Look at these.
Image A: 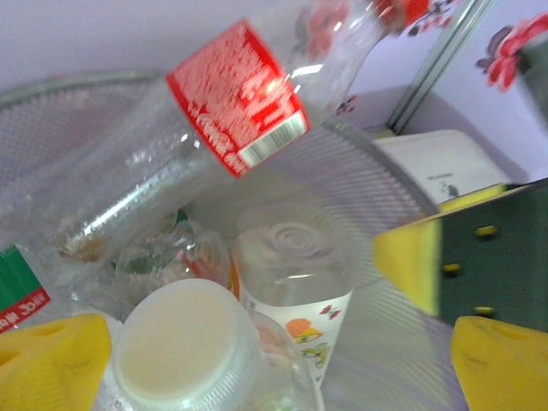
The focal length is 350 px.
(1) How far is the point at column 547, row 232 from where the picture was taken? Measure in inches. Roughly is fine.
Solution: 4in.
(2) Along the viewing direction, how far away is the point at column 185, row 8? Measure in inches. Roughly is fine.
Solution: Looks like 13in.
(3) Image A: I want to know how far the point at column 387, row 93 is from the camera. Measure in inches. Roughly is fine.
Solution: Looks like 25in.
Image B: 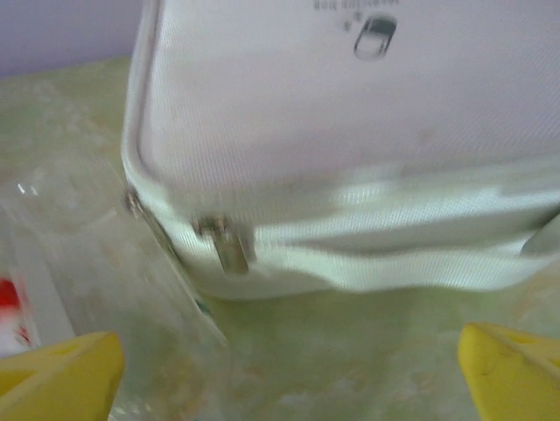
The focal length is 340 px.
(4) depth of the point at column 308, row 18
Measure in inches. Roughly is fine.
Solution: It's 8in away.
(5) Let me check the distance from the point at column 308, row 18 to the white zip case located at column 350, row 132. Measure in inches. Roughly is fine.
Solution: Best guess: 4in.
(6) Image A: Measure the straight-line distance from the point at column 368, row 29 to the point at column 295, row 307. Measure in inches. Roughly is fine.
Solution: Close to 6in.
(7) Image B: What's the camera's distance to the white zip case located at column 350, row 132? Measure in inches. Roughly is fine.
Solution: It's roughly 5in from the lens.
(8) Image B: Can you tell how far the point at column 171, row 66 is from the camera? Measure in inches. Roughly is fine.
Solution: 7in or so.
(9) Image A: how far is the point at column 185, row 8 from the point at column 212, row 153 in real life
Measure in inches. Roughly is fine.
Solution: Estimated: 10in.
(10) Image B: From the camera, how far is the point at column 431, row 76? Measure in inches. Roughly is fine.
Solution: The camera is 6in from the point at column 431, row 76.
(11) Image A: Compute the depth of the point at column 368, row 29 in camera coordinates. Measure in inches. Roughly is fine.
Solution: Close to 6in.
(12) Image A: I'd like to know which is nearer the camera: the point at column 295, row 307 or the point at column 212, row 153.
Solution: the point at column 212, row 153
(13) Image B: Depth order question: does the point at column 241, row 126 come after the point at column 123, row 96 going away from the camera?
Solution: no
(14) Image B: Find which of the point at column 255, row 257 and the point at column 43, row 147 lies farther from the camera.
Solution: The farther one is the point at column 43, row 147.
